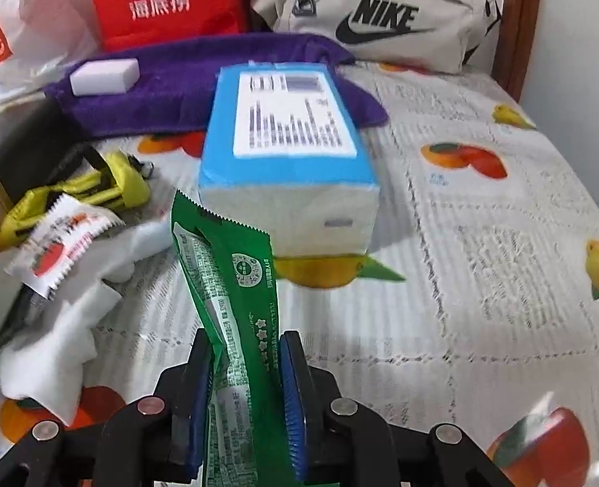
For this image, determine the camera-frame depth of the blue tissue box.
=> 172 millimeters
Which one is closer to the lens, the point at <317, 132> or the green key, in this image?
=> not found
